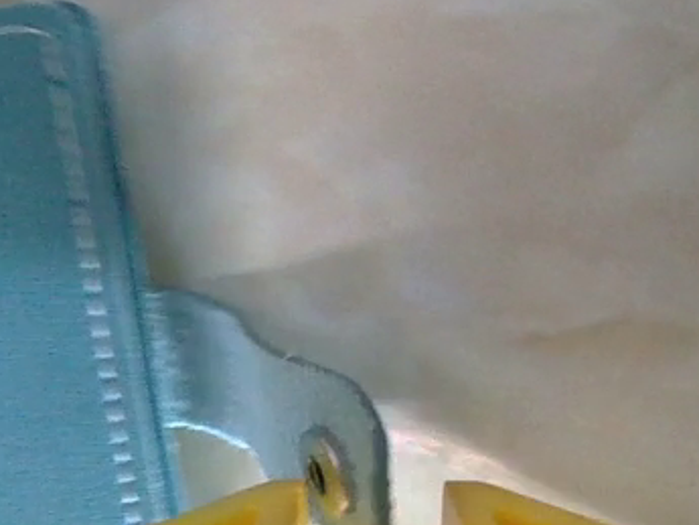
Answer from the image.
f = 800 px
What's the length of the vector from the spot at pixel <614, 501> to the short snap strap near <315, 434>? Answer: 3.8 centimeters or so.
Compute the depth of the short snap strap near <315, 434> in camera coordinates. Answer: 9.7 centimeters, roughly.
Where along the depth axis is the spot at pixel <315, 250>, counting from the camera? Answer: Roughly 10.9 centimeters.
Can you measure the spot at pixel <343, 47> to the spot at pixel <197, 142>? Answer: Looks like 2.7 centimeters.
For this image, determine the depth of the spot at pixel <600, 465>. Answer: Roughly 9.9 centimeters.
